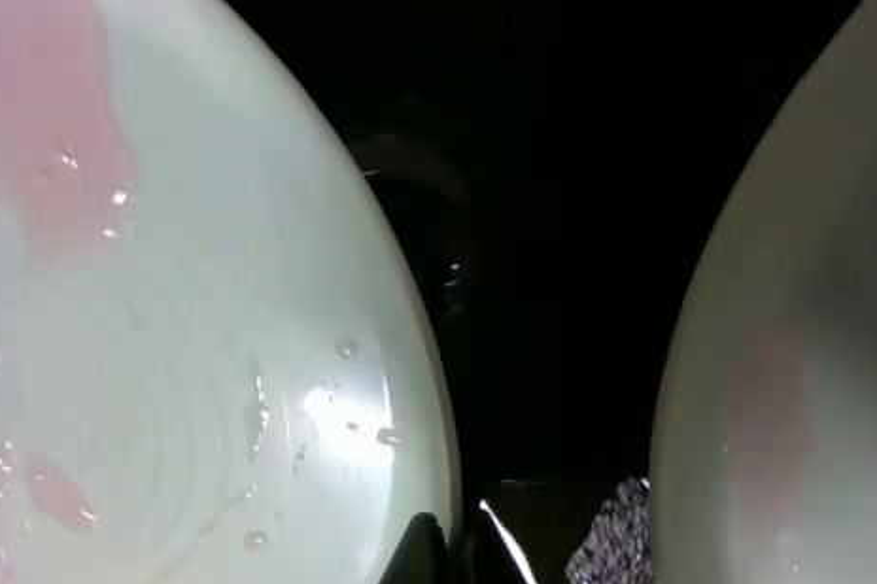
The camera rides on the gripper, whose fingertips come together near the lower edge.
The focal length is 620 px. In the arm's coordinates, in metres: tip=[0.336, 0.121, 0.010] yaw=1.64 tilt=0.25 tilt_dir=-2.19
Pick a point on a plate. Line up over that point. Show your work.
Plate: at (120, 358)
Spot straight below the gripper: (449, 514)
Offset right in the picture ≈ -0.061 m
Offset up in the picture ≈ 0.025 m
Picture right, in the arm's axes = (cos(yaw), sin(yaw)) = (cos(1.64), sin(1.64)) = (-0.069, 0.998)
Picture up, in the arm's axes = (-sin(yaw), cos(yaw)) = (-0.998, -0.069)
Move = offset right × picture right + offset up × picture up = -0.061 × (-0.069, 0.998) + 0.025 × (-0.998, -0.069) = (-0.021, -0.063) m
Goal = tip + move = (0.336, 0.121) + (-0.021, -0.063) = (0.315, 0.058) m
Distance to move = √((-0.021)² + (-0.063)²) = 0.066 m
Lined up already (within 0.02 m)? 0.066 ≥ 0.02, so no
